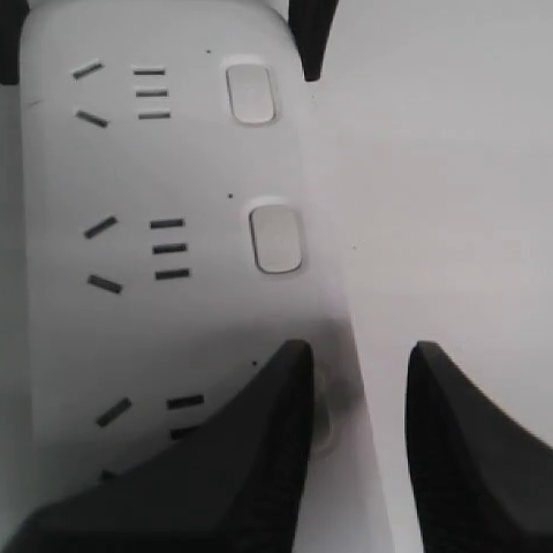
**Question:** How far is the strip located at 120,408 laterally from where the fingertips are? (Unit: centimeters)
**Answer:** left 5.0 centimeters

